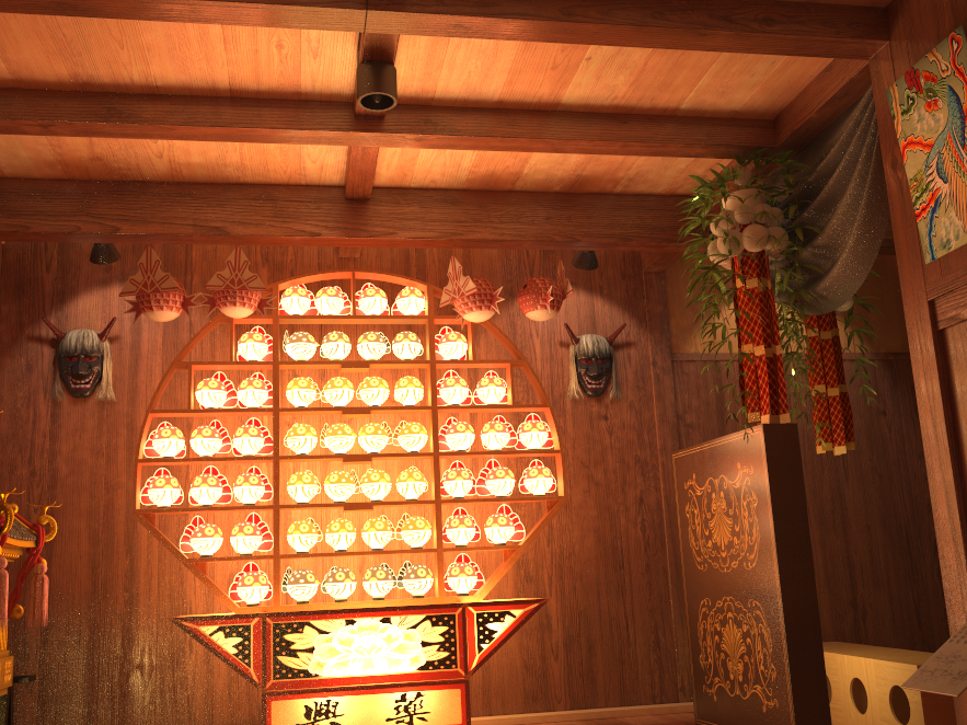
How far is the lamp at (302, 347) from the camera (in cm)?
456.2
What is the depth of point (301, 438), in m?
4.38
